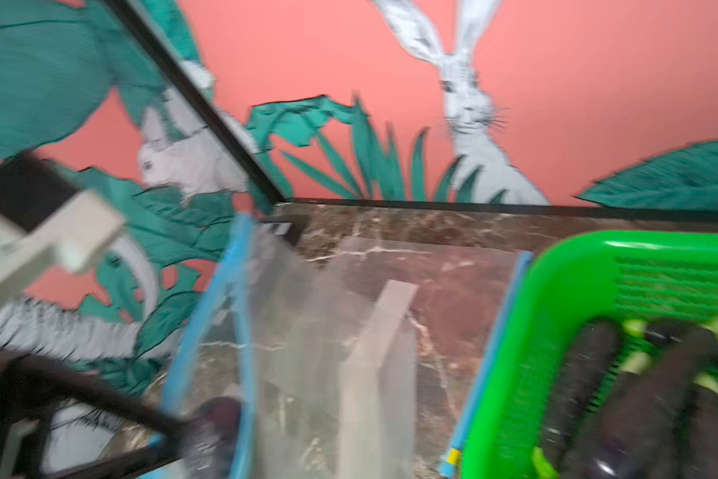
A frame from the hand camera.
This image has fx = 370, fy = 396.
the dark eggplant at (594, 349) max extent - 125 millimeters
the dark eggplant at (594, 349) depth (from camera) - 327 millimeters
